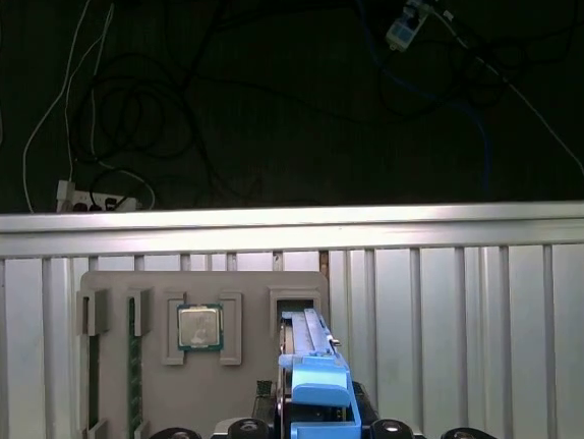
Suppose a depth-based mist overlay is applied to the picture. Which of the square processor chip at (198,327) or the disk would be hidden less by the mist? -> The disk.
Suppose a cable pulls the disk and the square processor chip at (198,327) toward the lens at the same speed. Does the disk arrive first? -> Yes.
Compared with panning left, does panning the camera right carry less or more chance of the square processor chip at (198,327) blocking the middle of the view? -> Less.
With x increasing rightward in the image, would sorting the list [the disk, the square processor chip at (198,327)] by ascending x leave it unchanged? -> No.
